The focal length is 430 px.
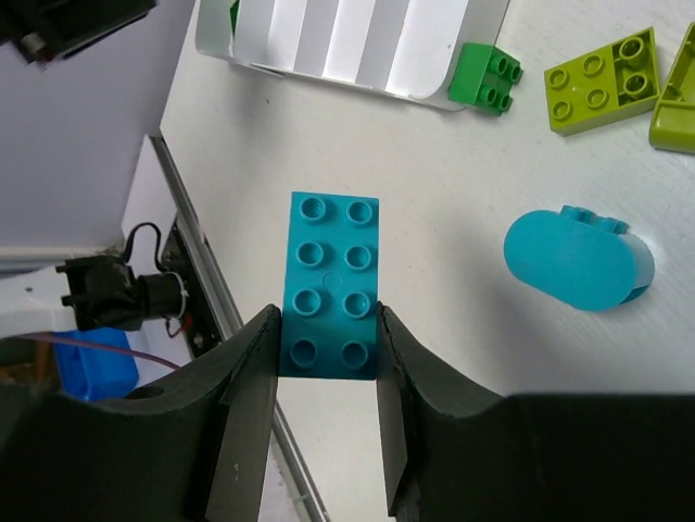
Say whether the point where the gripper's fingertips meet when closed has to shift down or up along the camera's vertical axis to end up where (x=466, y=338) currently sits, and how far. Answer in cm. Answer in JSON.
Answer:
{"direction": "down", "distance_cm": 3.0}

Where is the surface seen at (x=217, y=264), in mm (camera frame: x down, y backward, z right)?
(-4, -571, -175)

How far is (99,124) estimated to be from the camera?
669mm

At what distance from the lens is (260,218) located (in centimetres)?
46.2

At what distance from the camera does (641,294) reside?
0.675ft

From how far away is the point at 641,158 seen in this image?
204mm

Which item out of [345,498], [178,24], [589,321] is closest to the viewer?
[589,321]

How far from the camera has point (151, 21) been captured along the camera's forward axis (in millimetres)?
593

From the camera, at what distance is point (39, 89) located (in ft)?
1.942

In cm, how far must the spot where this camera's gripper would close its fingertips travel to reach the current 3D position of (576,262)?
12.4

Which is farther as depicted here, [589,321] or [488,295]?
[488,295]

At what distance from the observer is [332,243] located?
0.146 m

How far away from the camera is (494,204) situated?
0.261 metres

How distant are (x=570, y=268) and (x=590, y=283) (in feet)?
0.036

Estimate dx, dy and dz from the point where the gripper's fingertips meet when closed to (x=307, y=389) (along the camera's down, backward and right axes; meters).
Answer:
(0.101, -0.261, -0.032)

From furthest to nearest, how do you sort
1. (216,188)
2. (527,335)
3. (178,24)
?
1. (178,24)
2. (216,188)
3. (527,335)

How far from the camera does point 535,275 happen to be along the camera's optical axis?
212 millimetres

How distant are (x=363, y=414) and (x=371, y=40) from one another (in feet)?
0.943

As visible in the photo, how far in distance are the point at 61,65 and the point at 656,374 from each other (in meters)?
0.742

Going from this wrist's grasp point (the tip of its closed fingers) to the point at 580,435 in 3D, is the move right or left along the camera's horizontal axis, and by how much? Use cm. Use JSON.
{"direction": "right", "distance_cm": 2.4}

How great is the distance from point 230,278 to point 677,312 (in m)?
0.437

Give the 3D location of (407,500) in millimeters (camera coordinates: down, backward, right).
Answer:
(42, -77, 11)

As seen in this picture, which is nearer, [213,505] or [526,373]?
[213,505]

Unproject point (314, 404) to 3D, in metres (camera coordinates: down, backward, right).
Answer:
(0.129, -0.403, -0.032)

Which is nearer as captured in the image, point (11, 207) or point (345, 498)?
point (345, 498)

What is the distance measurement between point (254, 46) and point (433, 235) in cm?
28.2

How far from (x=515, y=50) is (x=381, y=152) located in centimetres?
11.6
